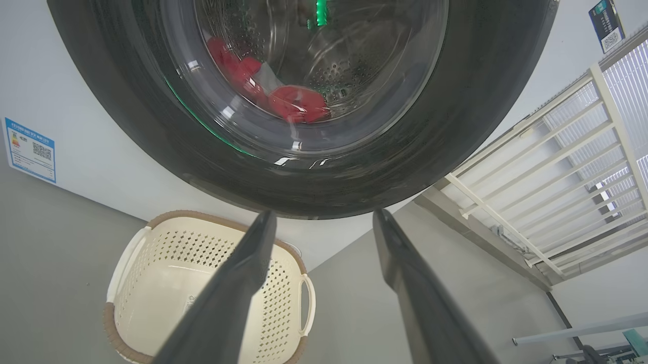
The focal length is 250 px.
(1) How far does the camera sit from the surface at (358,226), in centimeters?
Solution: 48.3 cm
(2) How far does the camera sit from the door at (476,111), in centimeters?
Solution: 28.4 cm
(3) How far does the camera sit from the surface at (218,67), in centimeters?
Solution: 37.2 cm
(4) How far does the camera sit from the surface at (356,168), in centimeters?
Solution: 35.5 cm
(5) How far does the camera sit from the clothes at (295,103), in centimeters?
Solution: 40.8 cm
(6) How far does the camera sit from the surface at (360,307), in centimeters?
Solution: 70.3 cm
